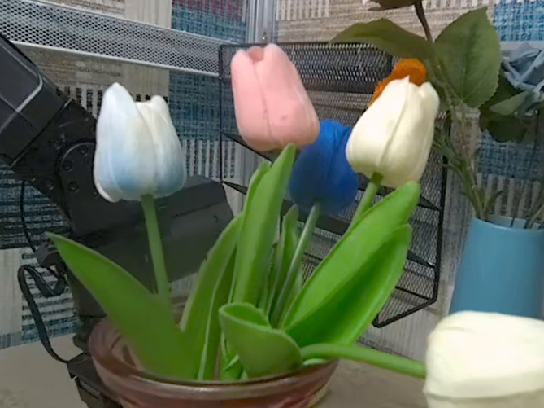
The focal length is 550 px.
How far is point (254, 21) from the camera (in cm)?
92.8
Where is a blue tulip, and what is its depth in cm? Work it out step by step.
Location: (321, 169)
Edge pixels: (322, 210), (327, 120)
Size in the image = √((327 - 322)² + (210 - 120)²) = 90 px
Physical size ≈ 4.3 cm
Depth = focal length × physical size / size in the image = 550 × 4.3 / 90 = 26.3 cm
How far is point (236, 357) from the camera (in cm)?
19.5
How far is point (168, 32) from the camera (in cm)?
80.8
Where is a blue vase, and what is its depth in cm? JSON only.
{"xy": [500, 281], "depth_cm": 50.4}
